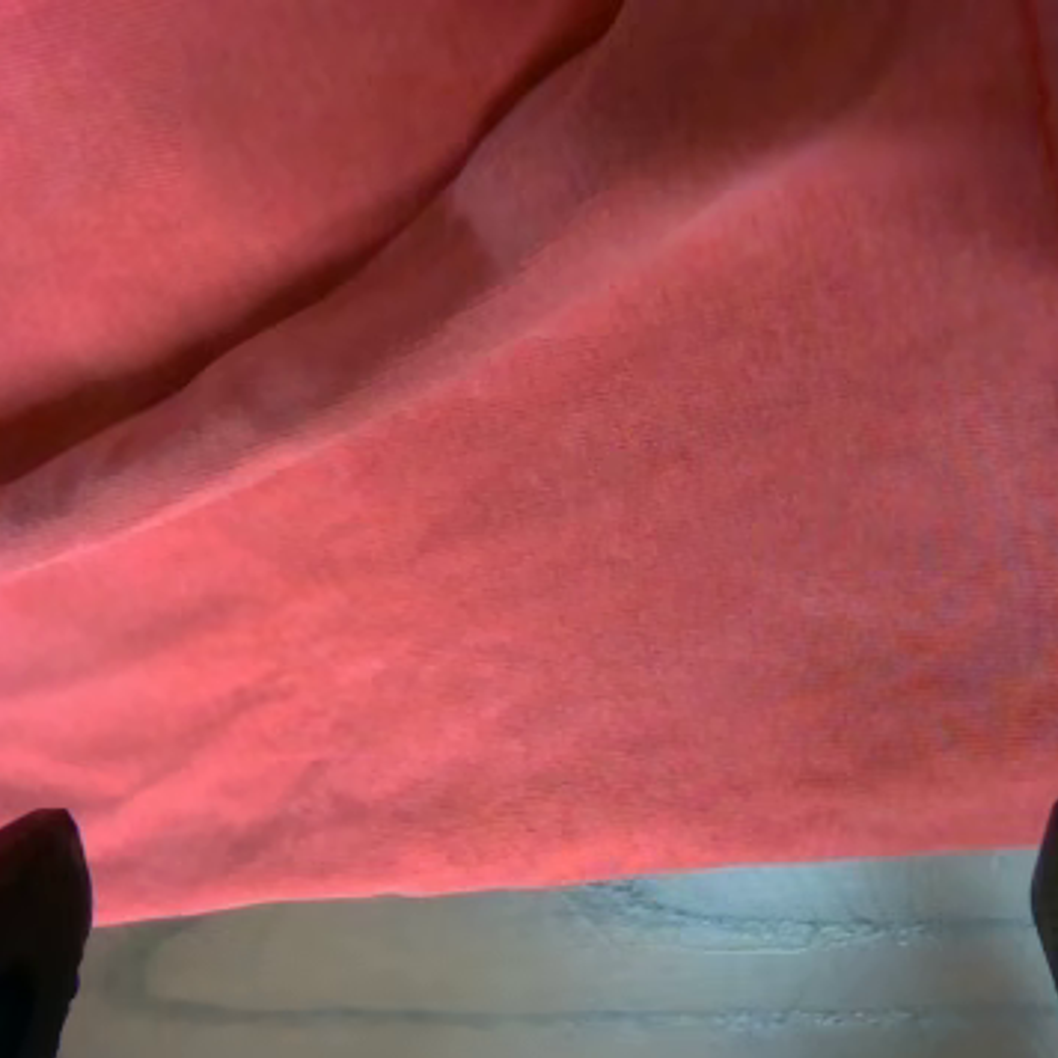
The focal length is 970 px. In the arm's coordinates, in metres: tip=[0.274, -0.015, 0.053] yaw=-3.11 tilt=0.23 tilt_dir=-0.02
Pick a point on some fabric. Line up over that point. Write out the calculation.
Fabric: pixel (426, 444)
Going straight down, the gripper lands at: (650, 587)
Error right in the picture ~ -0.036 m
Error up in the picture ~ 0.021 m
Picture right, in the arm's axes = (cos(yaw), sin(yaw)) = (cos(-3.11), sin(-3.11)) = (-1.000, -0.032)
Picture up, in the arm's axes = (-sin(yaw), cos(yaw)) = (0.032, -1.000)
Move = error right * picture right + error up * picture up = -0.036 * (-1.000, -0.032) + 0.021 * (0.032, -1.000) = (0.037, -0.020) m
Target = tip + move = (0.274, -0.015) + (0.037, -0.020) = (0.311, -0.035) m
Distance to move = sqrt(0.037**2 + (-0.020)**2) = 0.042 m
Lined up before the move (within 0.02 m)? 0.042 >= 0.02, so no
